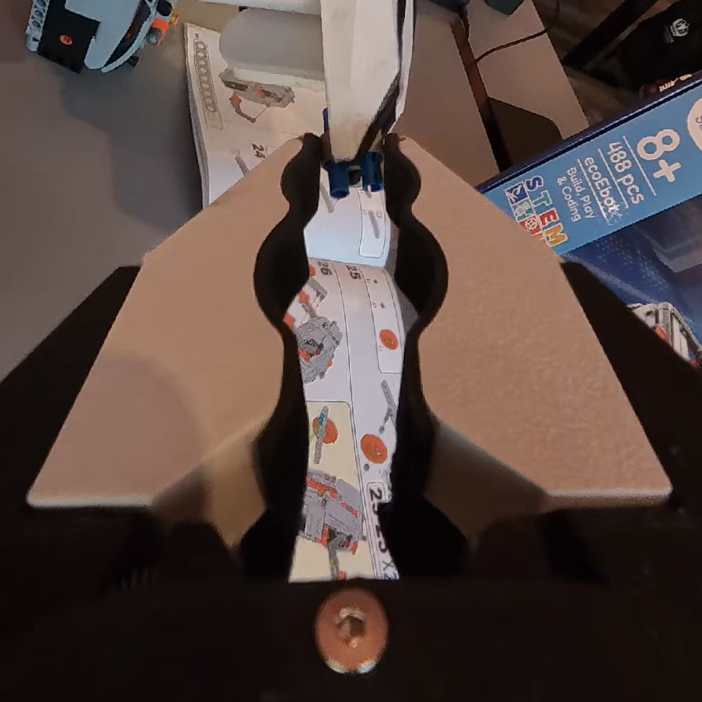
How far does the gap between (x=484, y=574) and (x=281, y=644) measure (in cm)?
1.9

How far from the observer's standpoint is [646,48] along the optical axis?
2.368 m

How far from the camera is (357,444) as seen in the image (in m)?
0.350

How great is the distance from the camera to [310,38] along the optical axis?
17.1 centimetres

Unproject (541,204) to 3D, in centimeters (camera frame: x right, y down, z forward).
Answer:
(11.3, -8.8, 35.5)

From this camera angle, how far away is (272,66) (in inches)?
6.83

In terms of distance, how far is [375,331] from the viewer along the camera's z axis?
37.7 cm

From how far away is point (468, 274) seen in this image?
0.305 ft

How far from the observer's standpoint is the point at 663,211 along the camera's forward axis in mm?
316

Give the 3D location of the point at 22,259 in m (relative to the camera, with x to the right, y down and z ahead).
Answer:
(-0.152, -0.046, 0.292)

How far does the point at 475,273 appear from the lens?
0.304 feet

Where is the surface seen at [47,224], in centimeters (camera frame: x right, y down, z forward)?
(-14.8, -6.5, 30.4)

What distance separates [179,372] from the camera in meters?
0.081
